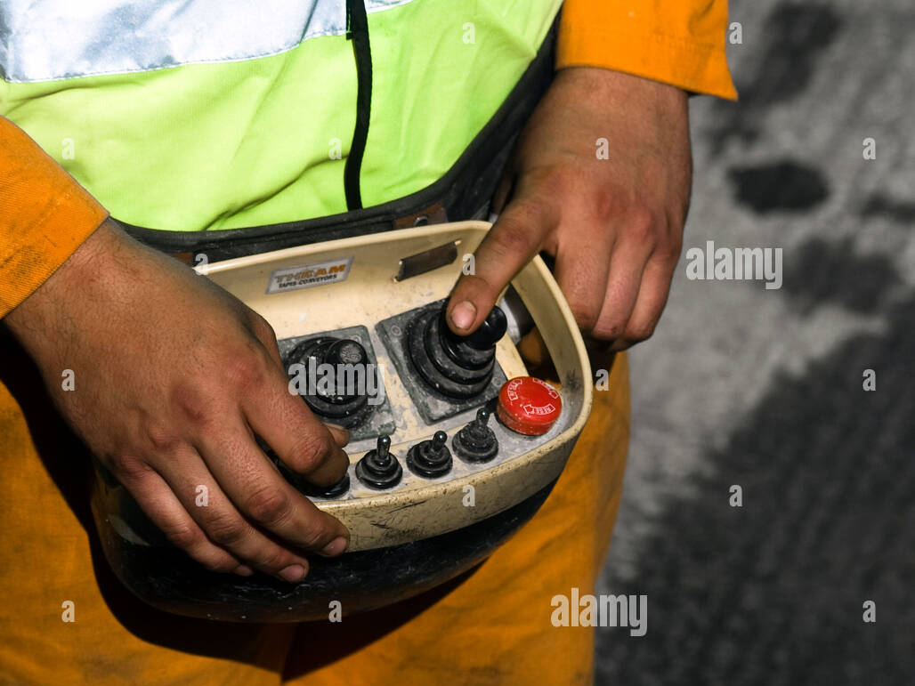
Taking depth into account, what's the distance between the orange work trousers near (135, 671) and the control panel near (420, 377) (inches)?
~8 in
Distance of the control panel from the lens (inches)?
About 29 in from the camera.
